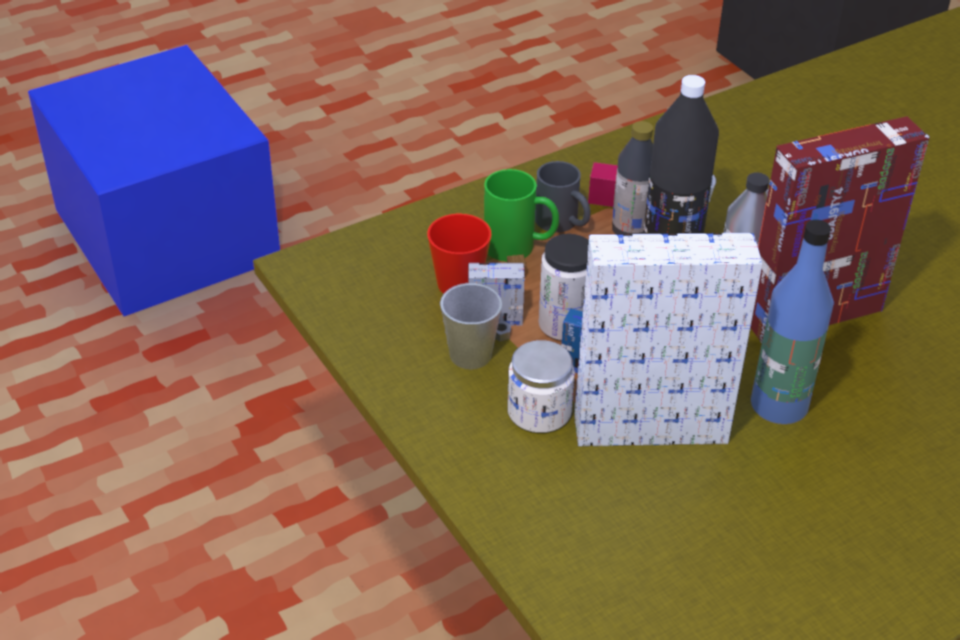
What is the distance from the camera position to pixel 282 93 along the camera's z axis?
12.339 ft

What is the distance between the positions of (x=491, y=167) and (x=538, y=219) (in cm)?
137.4

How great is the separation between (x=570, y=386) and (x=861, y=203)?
456mm

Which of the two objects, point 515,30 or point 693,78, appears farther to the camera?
point 515,30

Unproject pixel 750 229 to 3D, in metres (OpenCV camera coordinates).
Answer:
(0.371, -0.124, 1.966)

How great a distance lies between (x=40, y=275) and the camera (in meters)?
3.21

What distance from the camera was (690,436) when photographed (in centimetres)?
184.7

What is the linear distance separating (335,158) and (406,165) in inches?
7.04

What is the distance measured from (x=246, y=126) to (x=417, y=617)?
1.14 m

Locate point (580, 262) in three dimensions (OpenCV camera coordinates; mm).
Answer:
(134, -77, 1907)

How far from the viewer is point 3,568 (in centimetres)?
261.1

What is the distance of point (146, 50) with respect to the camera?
390.7 cm

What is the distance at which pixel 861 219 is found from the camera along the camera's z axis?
1.90m

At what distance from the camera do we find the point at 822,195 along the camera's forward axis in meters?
1.84

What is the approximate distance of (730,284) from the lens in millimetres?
1672

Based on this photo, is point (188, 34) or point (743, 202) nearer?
point (743, 202)

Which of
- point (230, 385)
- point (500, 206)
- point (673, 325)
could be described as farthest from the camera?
point (230, 385)
